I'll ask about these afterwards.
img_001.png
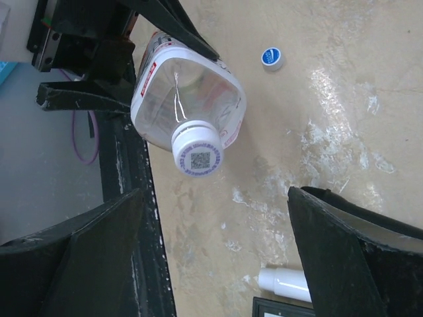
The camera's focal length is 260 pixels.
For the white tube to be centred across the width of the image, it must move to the left.
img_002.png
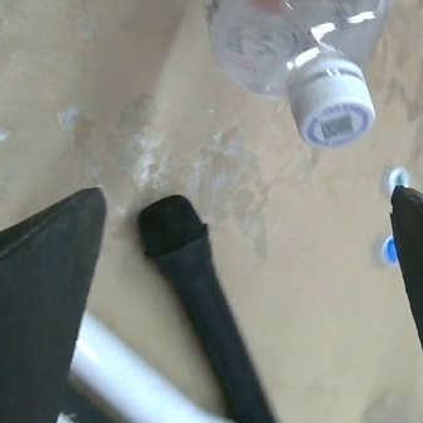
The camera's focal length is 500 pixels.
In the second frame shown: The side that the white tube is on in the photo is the left.
